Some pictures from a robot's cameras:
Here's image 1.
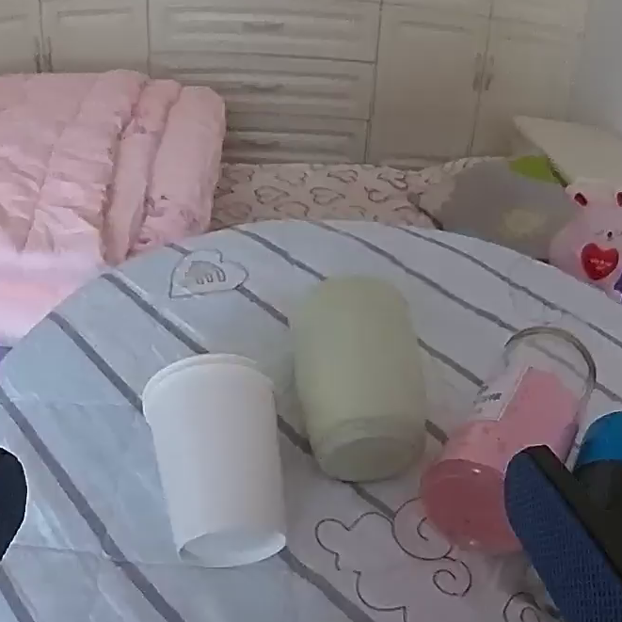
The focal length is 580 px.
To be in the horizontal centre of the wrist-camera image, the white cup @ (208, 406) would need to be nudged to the right.
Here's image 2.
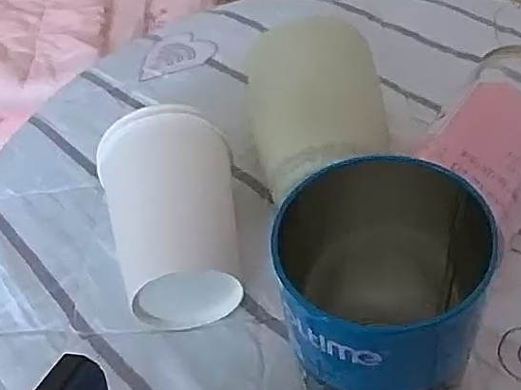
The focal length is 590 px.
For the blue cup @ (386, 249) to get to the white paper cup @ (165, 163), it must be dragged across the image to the left.
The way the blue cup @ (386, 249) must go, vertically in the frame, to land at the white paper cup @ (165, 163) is up.
